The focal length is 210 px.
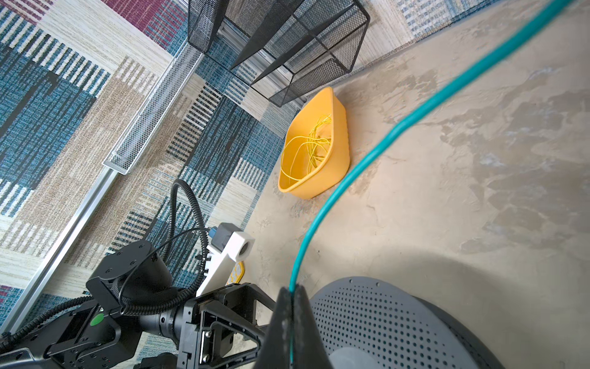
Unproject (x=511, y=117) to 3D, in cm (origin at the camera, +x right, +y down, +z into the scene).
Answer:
(23.8, -6.6, 22.4)

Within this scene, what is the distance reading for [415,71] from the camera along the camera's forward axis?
37.4 centimetres

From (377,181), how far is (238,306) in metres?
0.27

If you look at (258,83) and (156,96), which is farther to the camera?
(258,83)

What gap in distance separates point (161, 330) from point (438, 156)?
404 mm

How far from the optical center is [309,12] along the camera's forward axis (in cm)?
49.0

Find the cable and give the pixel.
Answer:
(370, 157)

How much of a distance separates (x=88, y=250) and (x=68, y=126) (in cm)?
30.7

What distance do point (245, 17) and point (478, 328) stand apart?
2.433 ft

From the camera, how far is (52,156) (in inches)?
20.25

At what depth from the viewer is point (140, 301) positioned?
0.787 ft

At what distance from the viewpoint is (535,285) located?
0.529ft

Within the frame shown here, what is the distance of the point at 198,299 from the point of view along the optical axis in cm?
23.8

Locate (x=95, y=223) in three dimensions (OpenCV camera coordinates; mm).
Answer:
(-534, 104, 563)

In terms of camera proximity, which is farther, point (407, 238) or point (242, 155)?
point (242, 155)

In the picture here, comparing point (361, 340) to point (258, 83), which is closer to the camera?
point (361, 340)

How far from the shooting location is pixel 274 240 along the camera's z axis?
1.627ft

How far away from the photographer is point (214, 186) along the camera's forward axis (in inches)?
27.65
